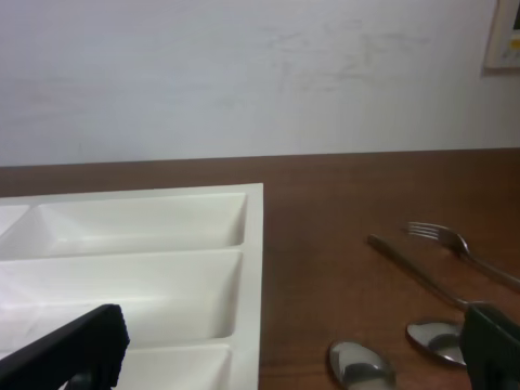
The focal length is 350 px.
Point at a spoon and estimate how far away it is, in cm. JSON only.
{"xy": [363, 372], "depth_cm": 26.3}
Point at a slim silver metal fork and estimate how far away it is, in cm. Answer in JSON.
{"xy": [428, 231], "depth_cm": 41.2}
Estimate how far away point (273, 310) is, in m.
0.32
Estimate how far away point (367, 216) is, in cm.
44.8
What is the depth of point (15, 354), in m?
0.07
